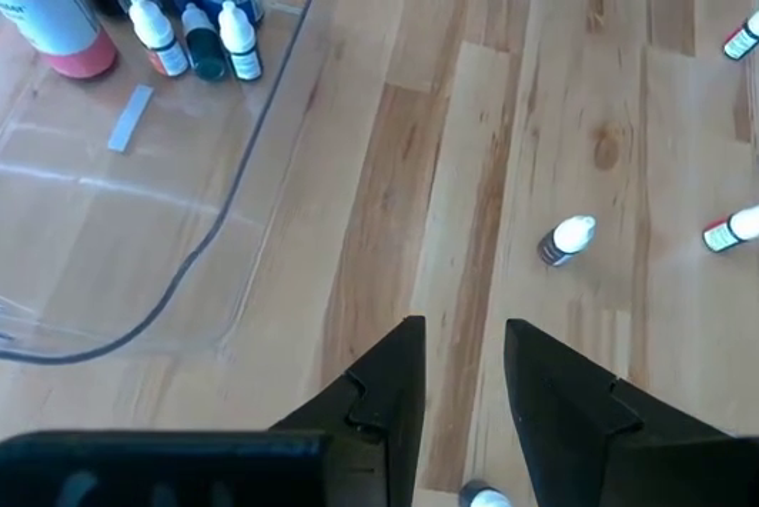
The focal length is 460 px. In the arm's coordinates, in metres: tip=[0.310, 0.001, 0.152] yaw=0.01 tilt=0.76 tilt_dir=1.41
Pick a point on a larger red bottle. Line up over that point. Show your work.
Larger red bottle: pixel (62, 29)
Going straight down, the gripper lands at: (408, 405)
Error right in the image: about -0.185 m
Error up in the image: about 0.175 m
Image right, in the arm's axes = (cos(yaw), sin(yaw)) = (cos(0.01), sin(0.01)) = (1.000, 0.010)
Image up, in the arm's axes = (-sin(yaw), cos(yaw)) = (-0.010, 1.000)
Move = error right * image right + error up * image up = -0.185 * (1.000, 0.010) + 0.175 * (-0.010, 1.000) = (-0.187, 0.173) m
Goal = tip + move = (0.310, 0.001) + (-0.187, 0.173) = (0.123, 0.174) m
Length of the move = sqrt((-0.187)^2 + 0.173^2) = 0.255 m
Lined up to begin with (within 0.02 m)? 0.255 >= 0.02, so no
